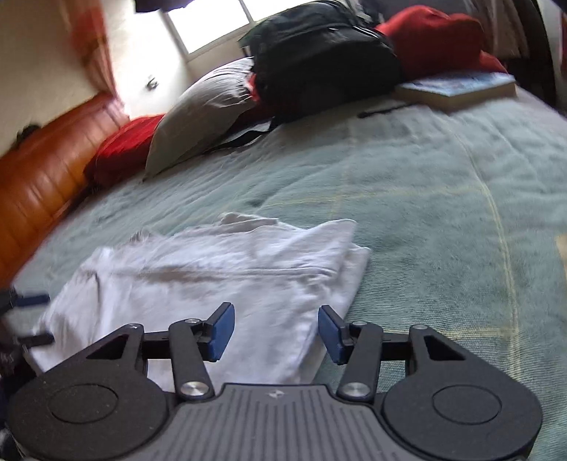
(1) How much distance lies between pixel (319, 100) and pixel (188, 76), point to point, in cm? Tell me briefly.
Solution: Straight line: 241.9 cm.
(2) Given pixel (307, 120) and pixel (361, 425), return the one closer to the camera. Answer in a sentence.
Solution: Pixel (361, 425) is nearer the lens.
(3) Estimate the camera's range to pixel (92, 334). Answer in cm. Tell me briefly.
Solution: 24.1 cm.
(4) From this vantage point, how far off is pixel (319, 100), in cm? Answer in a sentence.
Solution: I'd say 57.3 cm.
